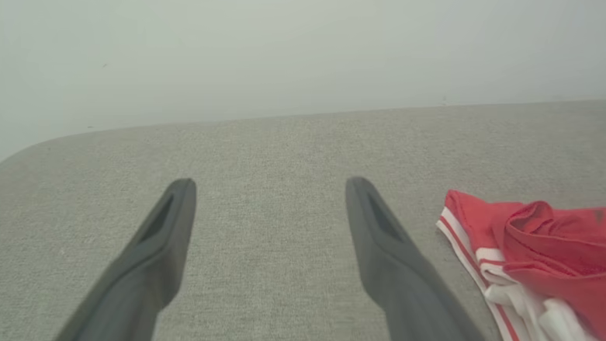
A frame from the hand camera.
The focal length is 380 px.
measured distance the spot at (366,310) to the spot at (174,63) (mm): 543
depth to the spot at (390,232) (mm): 88
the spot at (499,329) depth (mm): 220
